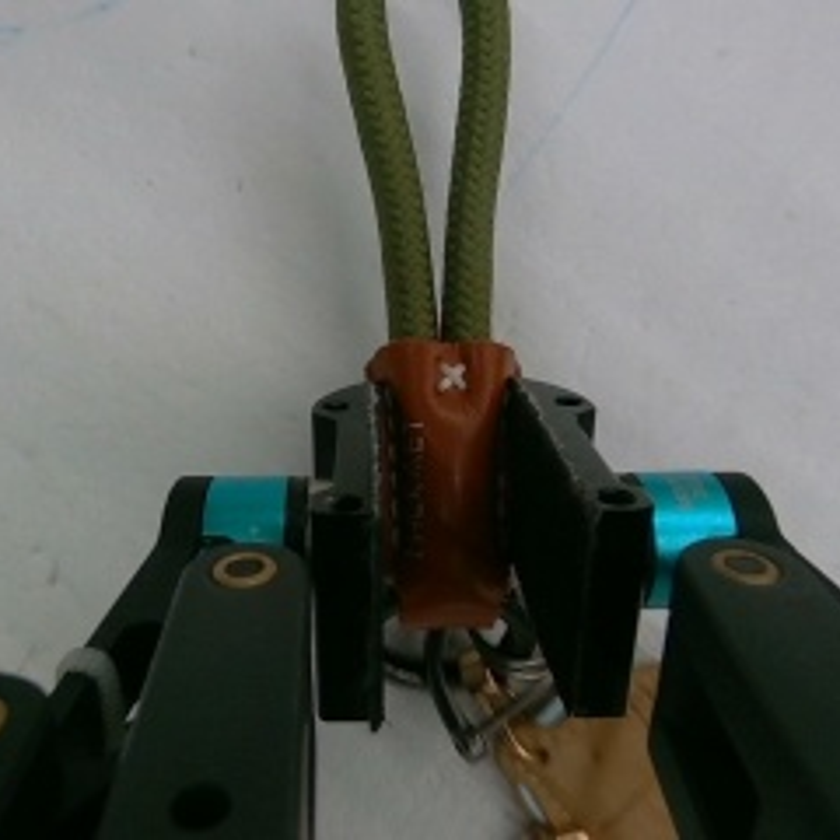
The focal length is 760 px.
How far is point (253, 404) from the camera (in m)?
0.13
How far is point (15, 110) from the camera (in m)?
0.13
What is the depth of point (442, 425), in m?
0.09
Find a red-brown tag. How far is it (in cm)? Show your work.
Position in the image: (442, 379)
Edge pixels: (442, 344), (442, 624)
Size in pixels = 624 - 344 = 280 px
Real size ≈ 3.3 cm
Depth = focal length * real size / size in pixels = 760 * 3.3 / 280 = 9.0 cm
